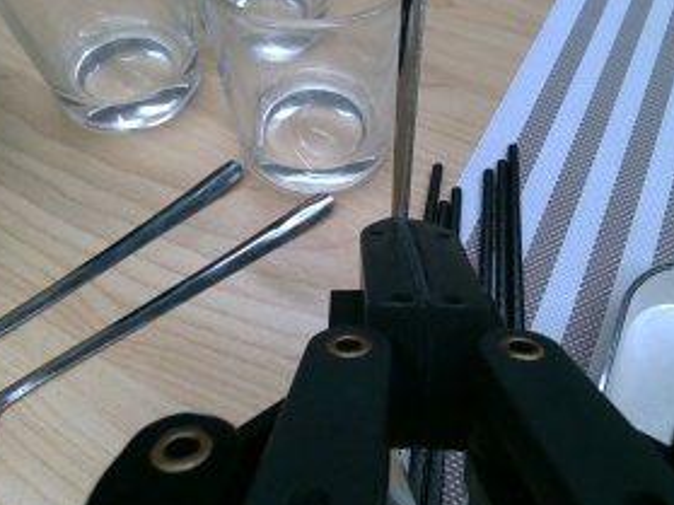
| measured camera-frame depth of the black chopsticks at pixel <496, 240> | 0.20 m |
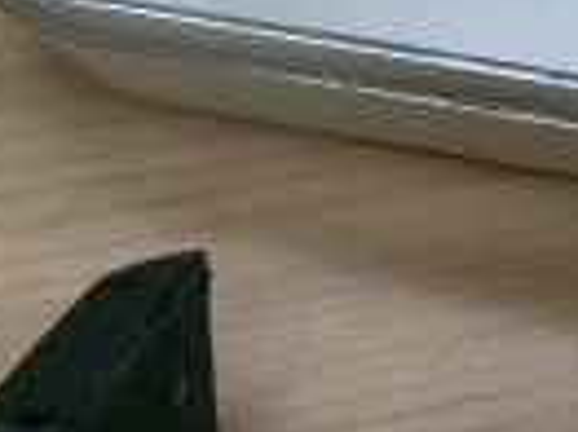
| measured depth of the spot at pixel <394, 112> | 0.11 m |
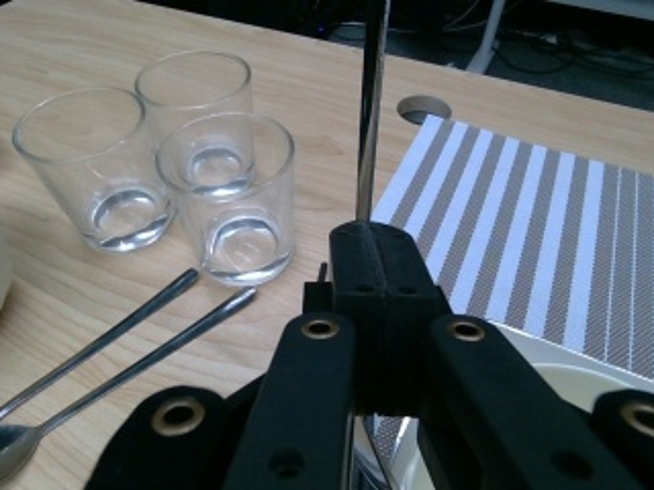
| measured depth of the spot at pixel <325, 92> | 0.43 m |
